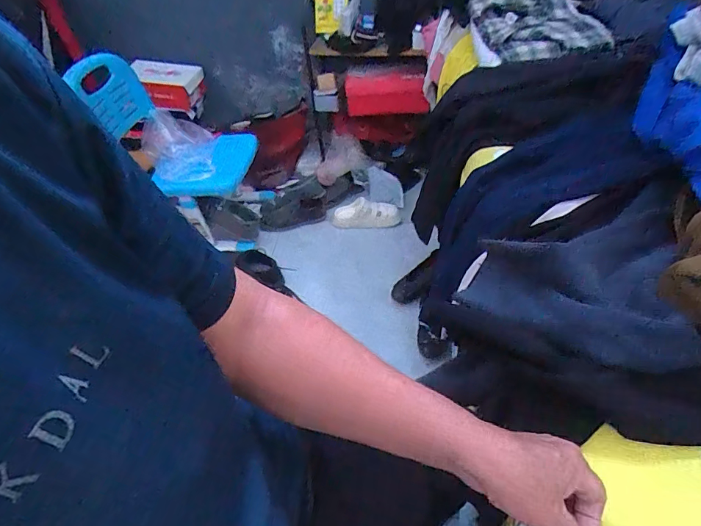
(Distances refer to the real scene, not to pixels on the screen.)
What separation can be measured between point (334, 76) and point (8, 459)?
168.0cm

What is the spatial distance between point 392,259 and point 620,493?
111.7 centimetres

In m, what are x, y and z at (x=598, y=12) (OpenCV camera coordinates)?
(0.597, -0.604, 0.993)

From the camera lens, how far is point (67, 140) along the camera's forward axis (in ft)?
0.639

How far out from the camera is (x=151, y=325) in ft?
0.719

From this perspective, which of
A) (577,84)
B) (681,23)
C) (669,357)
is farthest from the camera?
(577,84)

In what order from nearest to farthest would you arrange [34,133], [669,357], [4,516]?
[4,516] → [34,133] → [669,357]

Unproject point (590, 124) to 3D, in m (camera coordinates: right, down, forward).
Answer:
(0.381, -0.220, 0.655)

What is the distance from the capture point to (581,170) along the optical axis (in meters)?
0.703

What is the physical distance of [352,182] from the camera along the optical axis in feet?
5.622

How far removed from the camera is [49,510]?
15.6 centimetres

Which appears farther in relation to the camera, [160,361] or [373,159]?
[373,159]

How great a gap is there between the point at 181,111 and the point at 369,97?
0.770m

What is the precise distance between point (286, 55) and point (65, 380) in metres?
1.827

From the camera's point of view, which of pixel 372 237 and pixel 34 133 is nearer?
pixel 34 133

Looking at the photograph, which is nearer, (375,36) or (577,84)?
(577,84)

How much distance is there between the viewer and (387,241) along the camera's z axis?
1.531 metres

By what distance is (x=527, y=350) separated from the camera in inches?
18.66

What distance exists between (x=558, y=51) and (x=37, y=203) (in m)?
1.078

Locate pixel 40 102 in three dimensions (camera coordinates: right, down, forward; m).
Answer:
(-0.140, -0.072, 0.186)

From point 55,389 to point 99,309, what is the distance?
41 millimetres

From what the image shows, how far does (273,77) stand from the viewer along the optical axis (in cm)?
182.7

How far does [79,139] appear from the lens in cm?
19.9
